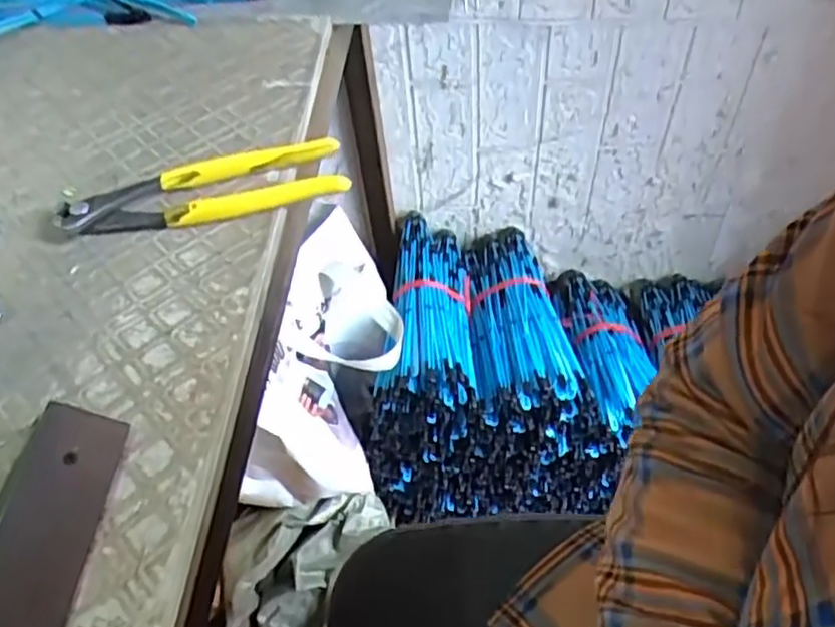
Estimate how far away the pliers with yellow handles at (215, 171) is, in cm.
42.0
